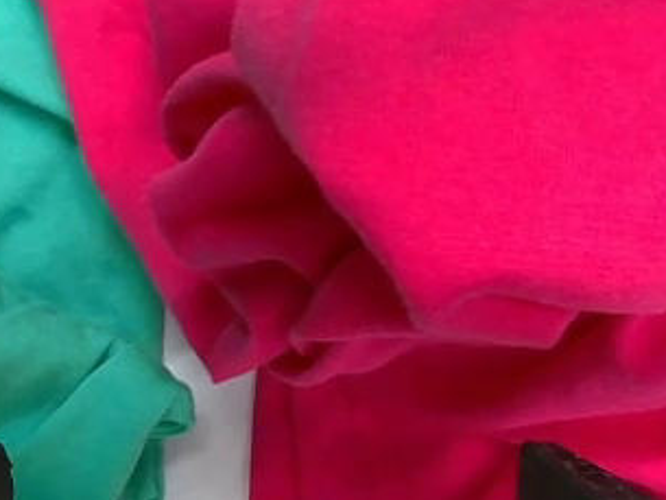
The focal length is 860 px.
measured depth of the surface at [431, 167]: 10.1 cm
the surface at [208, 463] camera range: 20.1 cm
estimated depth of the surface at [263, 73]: 11.3 cm
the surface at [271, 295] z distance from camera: 14.1 cm
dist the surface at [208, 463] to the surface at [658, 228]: 13.1 cm
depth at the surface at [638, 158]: 10.6 cm
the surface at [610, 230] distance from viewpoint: 10.2 cm
